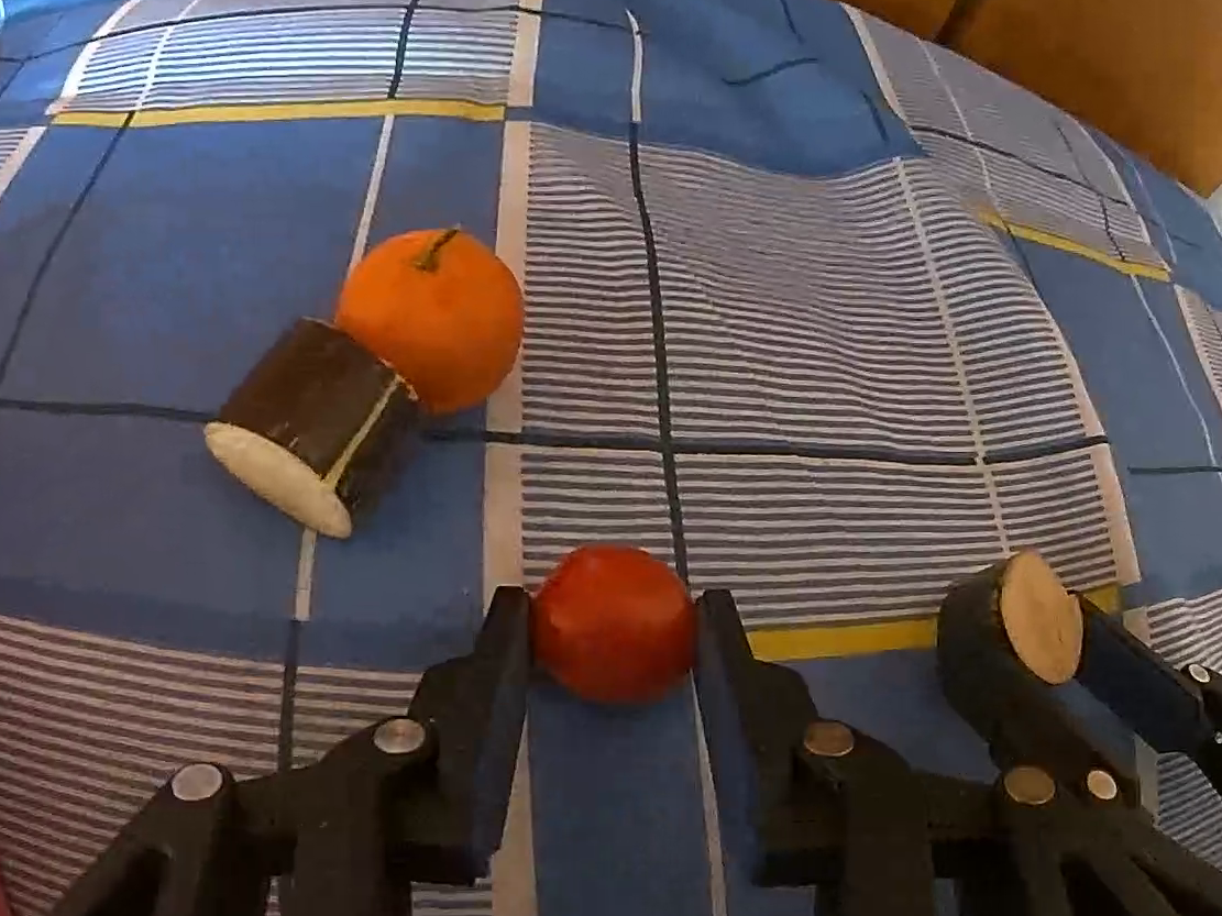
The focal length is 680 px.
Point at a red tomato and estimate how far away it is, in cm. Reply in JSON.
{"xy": [613, 639], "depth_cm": 11.1}
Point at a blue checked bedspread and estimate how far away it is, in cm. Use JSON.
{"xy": [780, 368], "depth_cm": 17.1}
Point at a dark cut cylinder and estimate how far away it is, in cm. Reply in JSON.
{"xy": [319, 422], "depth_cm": 10.7}
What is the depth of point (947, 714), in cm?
13.5
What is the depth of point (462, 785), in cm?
7.2
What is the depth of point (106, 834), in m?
0.083
